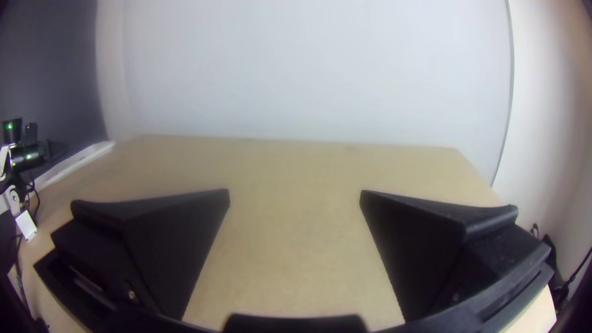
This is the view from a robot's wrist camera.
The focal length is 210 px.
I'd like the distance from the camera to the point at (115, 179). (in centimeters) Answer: About 41.3 centimeters.
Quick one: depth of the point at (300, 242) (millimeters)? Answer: About 251 millimeters.
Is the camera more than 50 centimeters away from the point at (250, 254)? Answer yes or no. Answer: No.
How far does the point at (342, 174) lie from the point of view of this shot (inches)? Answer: About 16.0 inches.
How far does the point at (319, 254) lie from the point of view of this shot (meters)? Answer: About 0.229 meters.
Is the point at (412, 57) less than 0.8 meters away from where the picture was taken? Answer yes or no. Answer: Yes.
